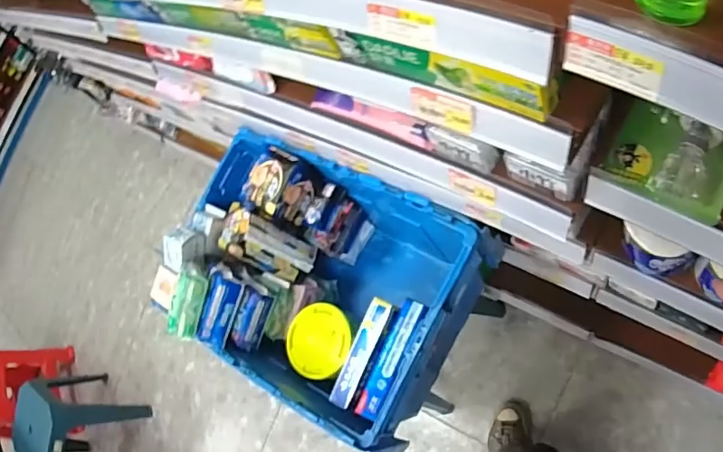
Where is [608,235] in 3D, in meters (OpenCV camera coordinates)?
(0.355, 0.008, 0.752)

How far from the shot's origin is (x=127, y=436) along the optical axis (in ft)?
7.133

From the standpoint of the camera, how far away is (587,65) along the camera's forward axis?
32.0 centimetres

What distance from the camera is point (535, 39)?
0.342m

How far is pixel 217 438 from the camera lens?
1.937 metres

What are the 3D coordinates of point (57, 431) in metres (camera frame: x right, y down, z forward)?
(-1.205, 0.681, 1.780)

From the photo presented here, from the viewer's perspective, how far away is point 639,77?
0.979ft

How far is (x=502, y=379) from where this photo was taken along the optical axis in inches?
60.17

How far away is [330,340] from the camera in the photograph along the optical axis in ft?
3.363

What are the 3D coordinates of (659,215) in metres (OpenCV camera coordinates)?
(0.284, -0.017, 0.482)

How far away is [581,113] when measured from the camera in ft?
1.519

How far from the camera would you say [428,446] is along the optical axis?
1548 mm
